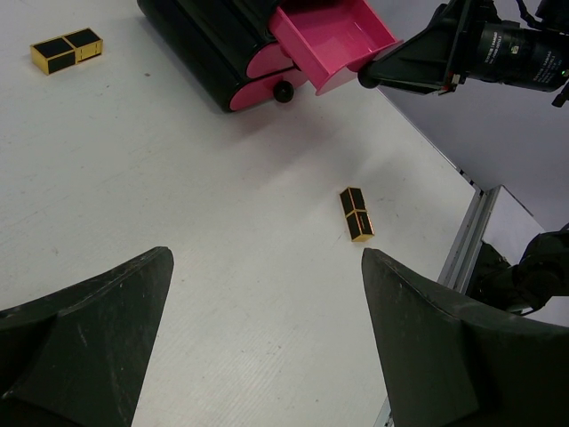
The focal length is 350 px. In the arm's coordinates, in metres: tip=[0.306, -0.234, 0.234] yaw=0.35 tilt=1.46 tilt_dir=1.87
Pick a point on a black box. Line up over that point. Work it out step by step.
Black box: pixel (204, 36)
Spot straight below the gripper: (168, 350)
Gap right in the image ≈ -0.032 m, ignoring height (the point only appears right of the landing spot because of the viewpoint)
Gap up in the image ≈ 0.342 m
Image right, in the arm's axes = (cos(yaw), sin(yaw)) = (cos(0.35), sin(0.35)) = (0.939, 0.343)
Image up, in the arm's axes = (-sin(yaw), cos(yaw)) = (-0.343, 0.939)
Move = gap right × image right + gap up × image up = -0.032 × (0.939, 0.343) + 0.342 × (-0.343, 0.939) = (-0.147, 0.310) m
Goal = tip + move = (0.306, -0.234) + (-0.147, 0.310) = (0.159, 0.076) m
Distance to move = √((-0.147)² + 0.310²) = 0.343 m
Lined up to begin with (within 0.02 m)? 0.343 ≥ 0.02, so no
